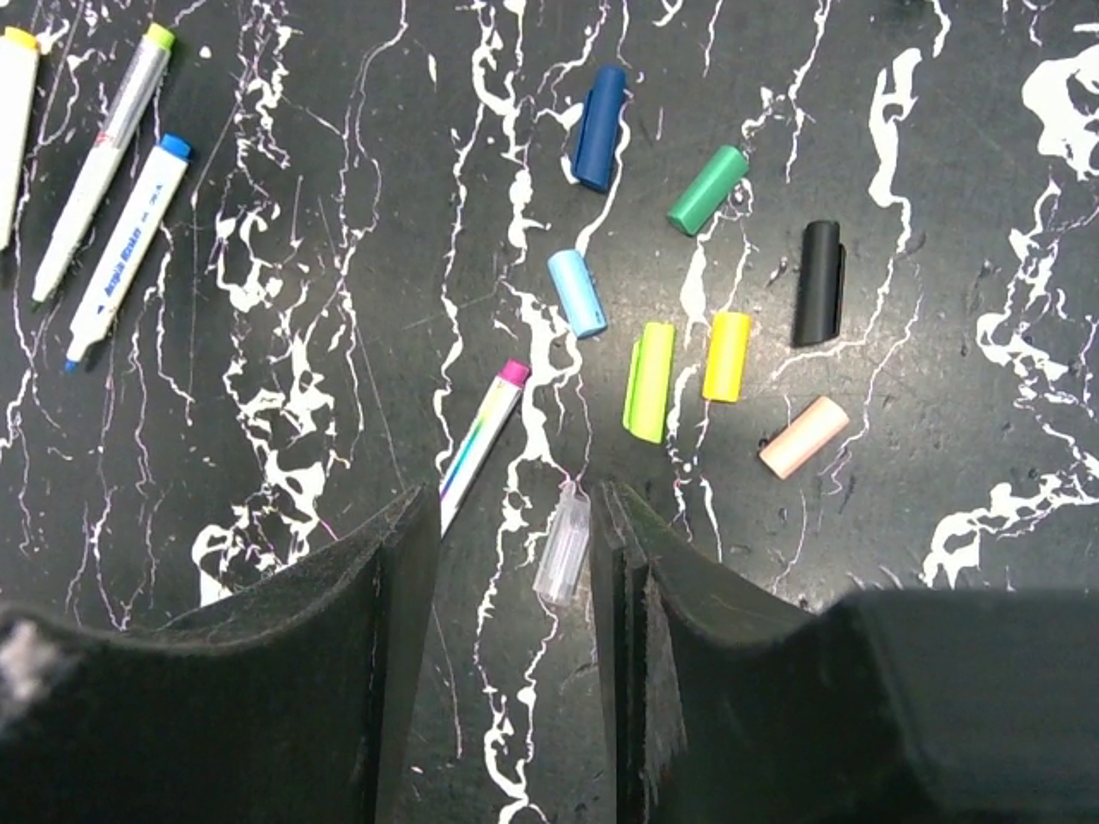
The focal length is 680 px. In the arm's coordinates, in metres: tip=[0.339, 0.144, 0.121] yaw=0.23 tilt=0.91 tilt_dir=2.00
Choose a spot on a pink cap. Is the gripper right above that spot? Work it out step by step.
Pink cap: at (512, 373)
Spot straight below the gripper: (592, 464)
Offset right in the image: about -0.028 m
Offset up in the image: about 0.033 m
Image right, in the arm's axes = (cos(yaw), sin(yaw)) = (cos(0.23), sin(0.23)) = (0.974, 0.228)
Image up, in the arm's axes = (-sin(yaw), cos(yaw)) = (-0.228, 0.974)
Move = offset right * image right + offset up * image up = -0.028 * (0.974, 0.228) + 0.033 * (-0.228, 0.974) = (-0.035, 0.026) m
Goal = tip + move = (0.339, 0.144) + (-0.035, 0.026) = (0.304, 0.170) m
Distance to move = sqrt((-0.035)^2 + 0.026^2) = 0.044 m
Lined up (within 0.02 m)? 0.044 >= 0.02, so no
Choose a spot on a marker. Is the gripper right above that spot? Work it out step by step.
Marker: at (158, 181)
Spot straight below the gripper: (592, 464)
Offset right in the image: about -0.178 m
Offset up in the image: about 0.116 m
Image right, in the arm's axes = (cos(yaw), sin(yaw)) = (cos(0.23), sin(0.23)) = (0.974, 0.228)
Image up, in the arm's axes = (-sin(yaw), cos(yaw)) = (-0.228, 0.974)
Move = offset right * image right + offset up * image up = -0.178 * (0.974, 0.228) + 0.116 * (-0.228, 0.974) = (-0.200, 0.072) m
Goal = tip + move = (0.339, 0.144) + (-0.200, 0.072) = (0.139, 0.216) m
Distance to move = sqrt((-0.200)^2 + 0.072^2) = 0.213 m
Lined up (within 0.02 m)? 0.213 >= 0.02, so no
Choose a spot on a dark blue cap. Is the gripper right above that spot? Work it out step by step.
Dark blue cap: at (593, 158)
Spot straight below the gripper: (592, 464)
Offset right in the image: about 0.003 m
Offset up in the image: about 0.108 m
Image right, in the arm's axes = (cos(yaw), sin(yaw)) = (cos(0.23), sin(0.23)) = (0.974, 0.228)
Image up, in the arm's axes = (-sin(yaw), cos(yaw)) = (-0.228, 0.974)
Move = offset right * image right + offset up * image up = 0.003 * (0.974, 0.228) + 0.108 * (-0.228, 0.974) = (-0.022, 0.106) m
Goal = tip + move = (0.339, 0.144) + (-0.022, 0.106) = (0.317, 0.250) m
Distance to move = sqrt((-0.022)^2 + 0.106^2) = 0.108 m
Lined up (within 0.02 m)? 0.108 >= 0.02, so no
